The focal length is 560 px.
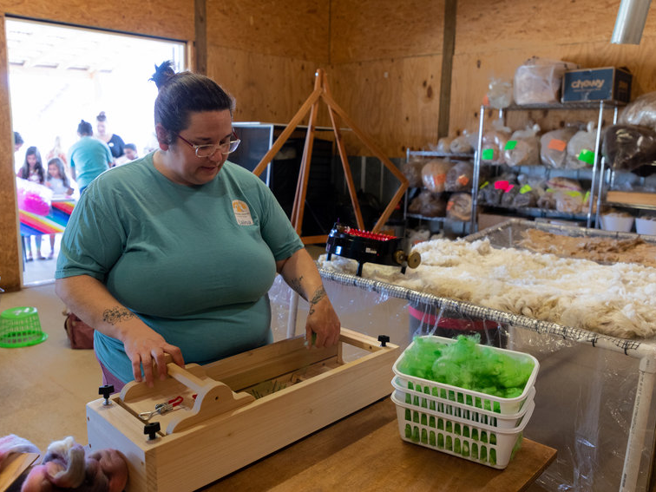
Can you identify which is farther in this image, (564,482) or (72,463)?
(564,482)

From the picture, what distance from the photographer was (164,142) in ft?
4.30

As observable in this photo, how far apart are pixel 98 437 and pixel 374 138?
18.9 feet

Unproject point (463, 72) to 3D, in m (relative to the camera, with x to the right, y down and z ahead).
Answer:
(1.33, -1.70, 5.57)

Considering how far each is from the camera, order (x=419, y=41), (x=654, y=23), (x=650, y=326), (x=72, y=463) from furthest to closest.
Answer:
(x=419, y=41)
(x=654, y=23)
(x=650, y=326)
(x=72, y=463)

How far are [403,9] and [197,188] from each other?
17.3 feet

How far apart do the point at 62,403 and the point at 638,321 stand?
2.48 m

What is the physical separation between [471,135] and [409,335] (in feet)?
11.3

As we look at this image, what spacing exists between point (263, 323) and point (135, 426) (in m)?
0.53

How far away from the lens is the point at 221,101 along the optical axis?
1.29 metres

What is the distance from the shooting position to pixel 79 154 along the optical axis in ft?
15.1

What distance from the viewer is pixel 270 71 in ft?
20.1

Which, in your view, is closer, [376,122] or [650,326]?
[650,326]

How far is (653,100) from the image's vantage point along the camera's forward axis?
3.78 meters

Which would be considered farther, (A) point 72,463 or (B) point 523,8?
(B) point 523,8

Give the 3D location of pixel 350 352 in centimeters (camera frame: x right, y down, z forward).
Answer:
(10, 47, 250)

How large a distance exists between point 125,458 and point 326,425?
40 cm

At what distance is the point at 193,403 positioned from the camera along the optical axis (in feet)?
3.63

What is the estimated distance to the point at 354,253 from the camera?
2.13m

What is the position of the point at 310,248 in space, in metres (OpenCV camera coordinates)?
(-0.20, 0.03, 6.26)

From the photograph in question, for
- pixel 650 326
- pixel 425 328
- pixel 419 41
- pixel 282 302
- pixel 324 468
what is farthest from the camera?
pixel 419 41

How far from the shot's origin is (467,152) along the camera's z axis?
5186mm

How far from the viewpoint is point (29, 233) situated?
547 cm
